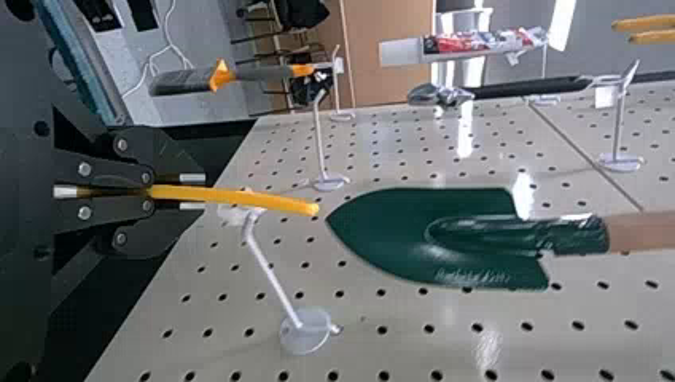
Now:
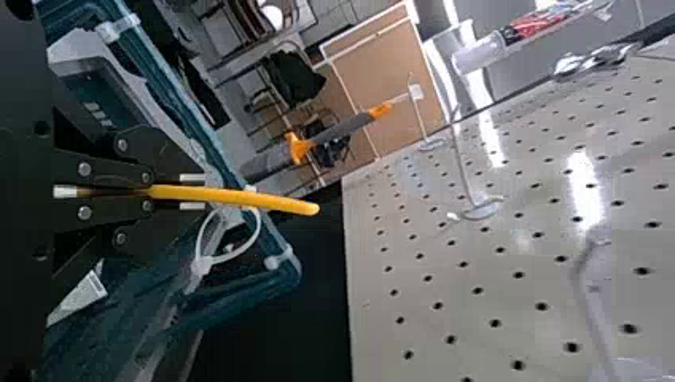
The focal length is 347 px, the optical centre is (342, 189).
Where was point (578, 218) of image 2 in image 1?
hidden
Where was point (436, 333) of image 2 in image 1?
[230, 261]
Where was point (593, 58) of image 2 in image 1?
[436, 94]
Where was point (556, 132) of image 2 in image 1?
[426, 144]
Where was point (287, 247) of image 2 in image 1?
hidden
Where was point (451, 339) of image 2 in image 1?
[237, 268]
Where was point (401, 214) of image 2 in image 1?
[276, 166]
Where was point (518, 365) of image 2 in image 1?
[262, 297]
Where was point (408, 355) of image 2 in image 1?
[203, 270]
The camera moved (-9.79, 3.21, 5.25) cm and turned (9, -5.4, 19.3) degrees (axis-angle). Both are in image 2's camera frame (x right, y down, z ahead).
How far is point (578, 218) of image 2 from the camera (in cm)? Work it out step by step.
Match in image 1: hidden, so can't triangulate
Estimated depth ≈ 25.4 cm
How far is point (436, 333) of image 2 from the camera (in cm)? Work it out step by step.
Match in image 1: (230, 261)
Lens distortion: small
Without the rotation = (230, 261) rotated by (-9, 5.4, -19.3) degrees = (300, 346)
Shift in x = 300 - 436 = -136 px
Pixels from centre = 300 - 342 = -42 px
Depth = (focal length * move right - pixels from centre * move ahead) / shift = (347 * (-9.79) - (-42) * 5.25) / (-136) = (-3397.13 - (-220.5)) / (-136) = -3176.63 / (-136) = 23.4 cm
